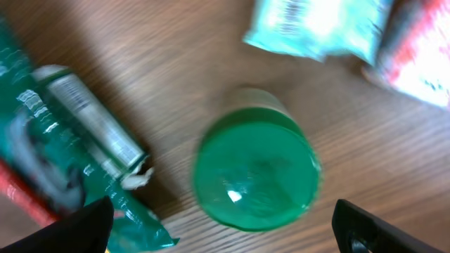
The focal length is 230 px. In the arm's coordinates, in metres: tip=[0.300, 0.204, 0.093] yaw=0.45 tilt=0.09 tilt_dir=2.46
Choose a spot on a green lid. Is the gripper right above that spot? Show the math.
Green lid: at (256, 172)
Where the gripper would land: (223, 189)
Error right in the image ≈ 0.015 m
Error up in the image ≈ 0.010 m
Image right, in the arm's axes = (cos(yaw), sin(yaw)) = (cos(0.45), sin(0.45)) = (0.900, 0.435)
Image up, in the arm's axes = (-sin(yaw), cos(yaw)) = (-0.435, 0.900)
Move = error right × image right + error up × image up = 0.015 × (0.900, 0.435) + 0.010 × (-0.435, 0.900) = (0.009, 0.016) m
Goal = tip + move = (0.300, 0.204) + (0.009, 0.016) = (0.309, 0.220) m
Distance to move = √(0.009² + 0.016²) = 0.018 m
Lined up (within 0.02 m)? 0.018 < 0.02, so yes
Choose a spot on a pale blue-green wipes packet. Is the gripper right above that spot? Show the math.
Pale blue-green wipes packet: at (314, 29)
Where the gripper would land: (223, 189)
Error right in the image ≈ 0.053 m
Error up in the image ≈ 0.073 m
Image right, in the arm's axes = (cos(yaw), sin(yaw)) = (cos(0.45), sin(0.45)) = (0.900, 0.435)
Image up, in the arm's axes = (-sin(yaw), cos(yaw)) = (-0.435, 0.900)
Move = error right × image right + error up × image up = 0.053 × (0.900, 0.435) + 0.073 × (-0.435, 0.900) = (0.016, 0.089) m
Goal = tip + move = (0.300, 0.204) + (0.016, 0.089) = (0.316, 0.293) m
Distance to move = √(0.016² + 0.089²) = 0.090 m
Lined up (within 0.02 m)? 0.090 ≥ 0.02, so no
